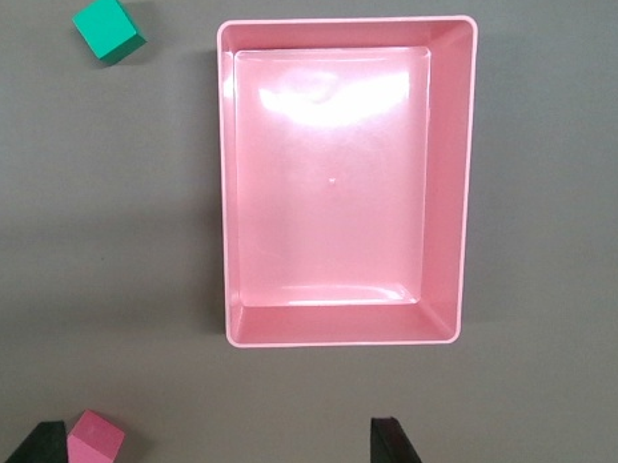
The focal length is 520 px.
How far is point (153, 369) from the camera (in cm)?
64.8
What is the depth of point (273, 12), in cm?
55.9
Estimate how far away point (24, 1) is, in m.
0.56
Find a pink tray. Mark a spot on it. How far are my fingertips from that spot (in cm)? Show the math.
Where the fingertips would meet: pixel (219, 426), depth ≈ 16.4 cm
Pink tray: pixel (346, 113), depth ≈ 58.0 cm
Forward = object depth − fingertip depth = 58.0 − 16.4 = 41.6 cm
Right of the fingertips ≈ 11.6 cm
Down from the fingertips ≈ -20.1 cm
Distance = √(forward² + right² + down²) = √(41.6² + 11.6² + (-20.1)²) = 47.6 cm
